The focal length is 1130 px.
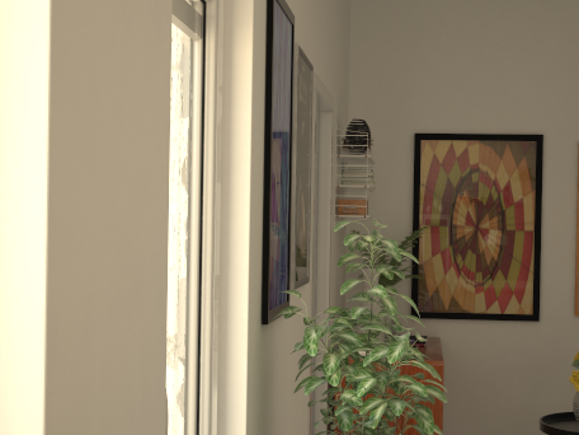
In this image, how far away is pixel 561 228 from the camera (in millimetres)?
6809

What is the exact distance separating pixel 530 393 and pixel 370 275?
4.93 feet

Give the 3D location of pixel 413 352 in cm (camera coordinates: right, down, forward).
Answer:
(35, 38, 314)

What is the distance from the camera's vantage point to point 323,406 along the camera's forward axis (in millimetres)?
5603

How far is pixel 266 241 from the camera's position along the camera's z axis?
329 centimetres

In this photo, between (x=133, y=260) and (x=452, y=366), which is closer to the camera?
(x=133, y=260)

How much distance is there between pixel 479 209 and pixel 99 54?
542 cm

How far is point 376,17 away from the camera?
6954 mm

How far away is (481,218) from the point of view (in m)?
6.85

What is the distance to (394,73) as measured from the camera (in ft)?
22.8

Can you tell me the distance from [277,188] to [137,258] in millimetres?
1646

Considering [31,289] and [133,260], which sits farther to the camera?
[133,260]

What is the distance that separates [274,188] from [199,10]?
2.27 feet

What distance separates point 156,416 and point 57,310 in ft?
1.98

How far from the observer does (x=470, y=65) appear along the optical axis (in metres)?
6.89

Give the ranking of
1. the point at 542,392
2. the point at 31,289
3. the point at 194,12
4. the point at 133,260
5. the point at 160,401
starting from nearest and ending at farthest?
the point at 31,289, the point at 133,260, the point at 160,401, the point at 194,12, the point at 542,392

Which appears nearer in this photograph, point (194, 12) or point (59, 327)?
point (59, 327)

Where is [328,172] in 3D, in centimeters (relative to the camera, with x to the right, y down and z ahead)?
(19, -22, 561)

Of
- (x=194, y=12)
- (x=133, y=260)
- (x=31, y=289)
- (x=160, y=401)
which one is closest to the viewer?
(x=31, y=289)

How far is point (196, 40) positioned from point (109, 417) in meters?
1.40

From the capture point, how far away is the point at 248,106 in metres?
3.06

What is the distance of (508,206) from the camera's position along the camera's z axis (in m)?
6.83

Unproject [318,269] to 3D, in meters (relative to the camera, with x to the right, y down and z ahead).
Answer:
(0.14, 0.26, 5.61)
